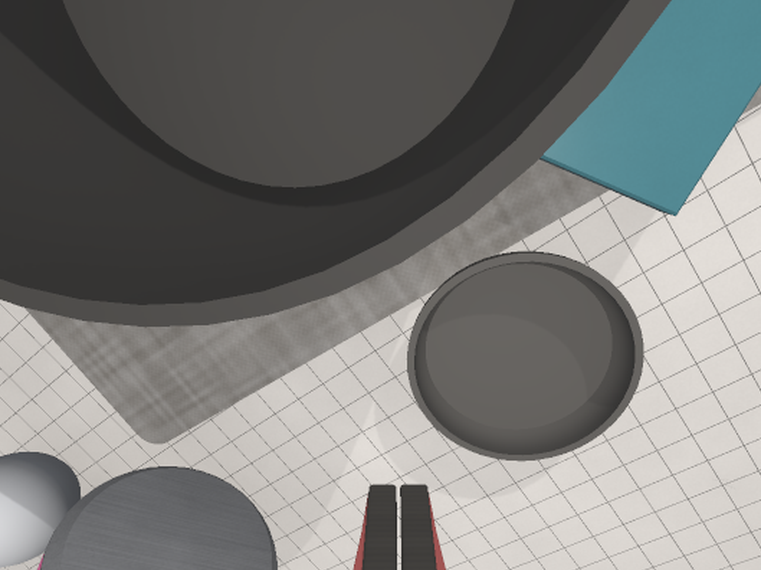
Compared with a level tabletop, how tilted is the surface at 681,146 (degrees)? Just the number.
0
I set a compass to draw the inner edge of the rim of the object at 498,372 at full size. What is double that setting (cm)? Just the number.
6.6
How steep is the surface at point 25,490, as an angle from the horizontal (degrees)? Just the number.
76
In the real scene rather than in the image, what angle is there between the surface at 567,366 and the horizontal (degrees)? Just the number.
0
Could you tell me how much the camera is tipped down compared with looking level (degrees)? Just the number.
72
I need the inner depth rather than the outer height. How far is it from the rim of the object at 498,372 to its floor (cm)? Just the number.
1.0
